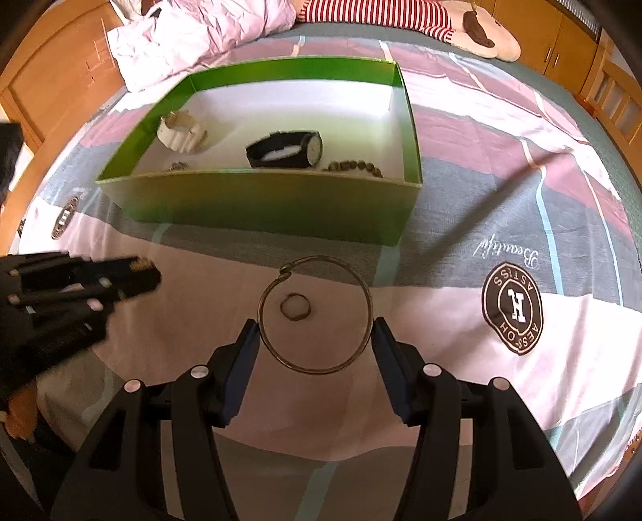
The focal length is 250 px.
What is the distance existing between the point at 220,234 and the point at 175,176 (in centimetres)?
7.0

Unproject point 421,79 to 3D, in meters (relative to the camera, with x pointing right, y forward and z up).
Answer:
(0.183, 0.319, 0.320)

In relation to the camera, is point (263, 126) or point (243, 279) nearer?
point (243, 279)

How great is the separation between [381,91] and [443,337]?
272mm

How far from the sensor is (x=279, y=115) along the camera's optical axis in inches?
10.57

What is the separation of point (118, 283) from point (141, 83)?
24.77 inches

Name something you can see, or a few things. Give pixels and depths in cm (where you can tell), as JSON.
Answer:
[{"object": "thin wire bangle", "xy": [315, 317]}, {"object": "white strap watch", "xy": [183, 132], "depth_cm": 20.9}]

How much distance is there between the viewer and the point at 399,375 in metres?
0.08

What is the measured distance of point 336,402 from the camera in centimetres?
14.4

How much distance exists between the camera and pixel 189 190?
0.513 ft

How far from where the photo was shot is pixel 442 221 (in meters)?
0.20

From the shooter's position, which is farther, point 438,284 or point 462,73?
point 462,73

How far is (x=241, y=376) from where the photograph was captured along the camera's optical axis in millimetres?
85

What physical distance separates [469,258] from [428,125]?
188 millimetres

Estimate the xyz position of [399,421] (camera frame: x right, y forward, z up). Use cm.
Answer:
(5.5, 13.4, -10.8)

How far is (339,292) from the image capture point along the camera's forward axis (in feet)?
0.57

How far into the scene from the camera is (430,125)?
0.25 meters

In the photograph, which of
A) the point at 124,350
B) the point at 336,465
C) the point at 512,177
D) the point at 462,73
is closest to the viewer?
the point at 336,465
